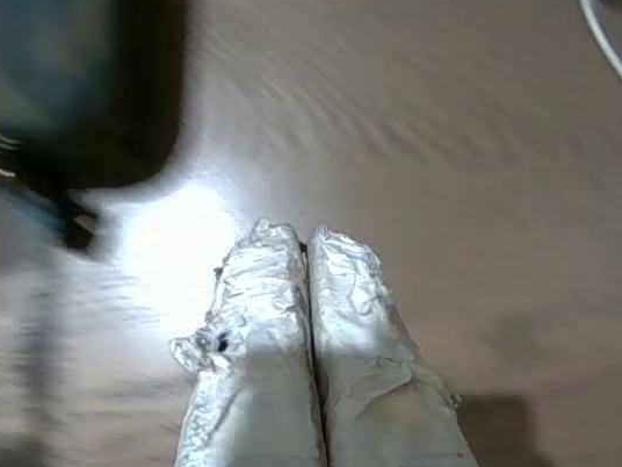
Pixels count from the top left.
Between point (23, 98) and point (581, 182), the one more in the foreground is point (23, 98).
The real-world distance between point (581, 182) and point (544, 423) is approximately 19.8cm.
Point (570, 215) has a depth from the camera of 63.6cm.
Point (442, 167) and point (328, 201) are 9.7cm apart.
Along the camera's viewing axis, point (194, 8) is 65.2cm out.
